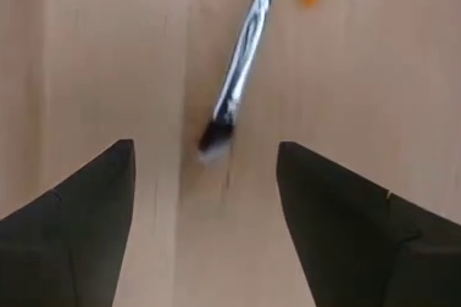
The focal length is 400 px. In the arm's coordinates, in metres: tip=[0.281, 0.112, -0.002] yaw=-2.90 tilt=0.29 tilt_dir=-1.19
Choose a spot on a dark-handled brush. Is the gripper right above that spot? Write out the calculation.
Dark-handled brush: at (217, 137)
Going straight down, the gripper lands at: (210, 168)
Gap right in the picture ≈ 0.001 m
Gap up in the picture ≈ 0.010 m
Picture right, in the arm's axes = (cos(yaw), sin(yaw)) = (cos(-2.90), sin(-2.90)) = (-0.971, -0.239)
Picture up, in the arm's axes = (-sin(yaw), cos(yaw)) = (0.239, -0.971)
Move = gap right · picture right + gap up · picture up = 0.001 · (-0.971, -0.239) + 0.010 · (0.239, -0.971) = (0.001, -0.010) m
Target = tip + move = (0.281, 0.112) + (0.001, -0.010) = (0.282, 0.102) m
Length of the move = √(0.001² + (-0.010)²) = 0.010 m
Lined up (within 0.02 m)? 0.010 < 0.02, so yes
